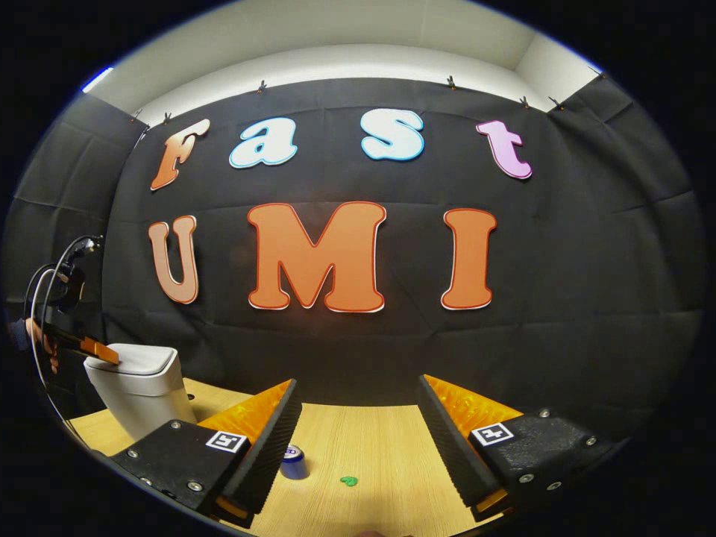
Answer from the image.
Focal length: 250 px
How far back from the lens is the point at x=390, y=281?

About 0.592m.

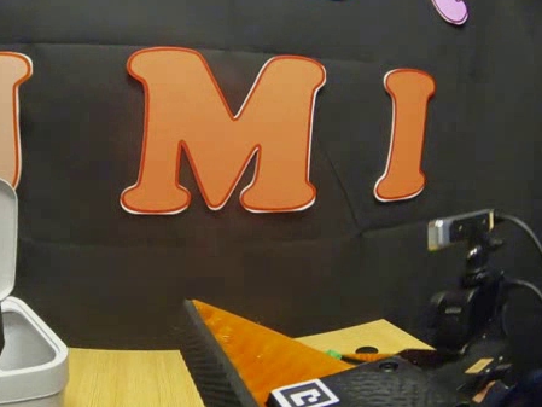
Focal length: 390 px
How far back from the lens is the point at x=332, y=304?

About 0.951m.

